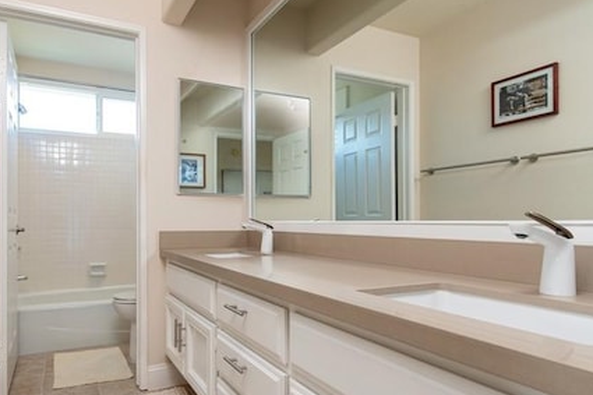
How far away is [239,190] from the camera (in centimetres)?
238

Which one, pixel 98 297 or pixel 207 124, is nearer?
pixel 207 124

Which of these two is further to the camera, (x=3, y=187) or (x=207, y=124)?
(x=207, y=124)

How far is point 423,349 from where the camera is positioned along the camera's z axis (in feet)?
2.04

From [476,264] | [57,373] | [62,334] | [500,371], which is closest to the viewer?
[500,371]

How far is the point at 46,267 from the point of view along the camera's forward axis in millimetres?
3149

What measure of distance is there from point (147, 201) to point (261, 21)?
4.12ft

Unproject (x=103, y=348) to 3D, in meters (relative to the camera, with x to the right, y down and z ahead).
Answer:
(-1.50, 1.17, 2.70)

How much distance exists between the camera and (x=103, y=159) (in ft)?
11.6

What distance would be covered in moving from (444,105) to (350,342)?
0.92 m

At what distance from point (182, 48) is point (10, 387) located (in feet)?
7.24

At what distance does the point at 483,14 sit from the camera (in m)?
1.27

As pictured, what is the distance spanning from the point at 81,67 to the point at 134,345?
2677 millimetres

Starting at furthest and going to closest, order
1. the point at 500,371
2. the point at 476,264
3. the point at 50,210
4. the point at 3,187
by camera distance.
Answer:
the point at 50,210
the point at 3,187
the point at 476,264
the point at 500,371

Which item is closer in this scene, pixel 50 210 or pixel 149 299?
pixel 149 299

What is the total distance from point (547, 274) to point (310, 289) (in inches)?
20.6

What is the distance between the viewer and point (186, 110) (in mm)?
2247

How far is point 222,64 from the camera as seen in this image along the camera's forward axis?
238cm

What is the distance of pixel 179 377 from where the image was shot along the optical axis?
211 cm

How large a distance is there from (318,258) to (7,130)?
175 cm

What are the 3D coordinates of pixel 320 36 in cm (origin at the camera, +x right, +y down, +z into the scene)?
(10, -80, 201)

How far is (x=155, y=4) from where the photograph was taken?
2177mm

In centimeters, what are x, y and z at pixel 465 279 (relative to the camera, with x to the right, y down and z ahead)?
(46, 23, 113)
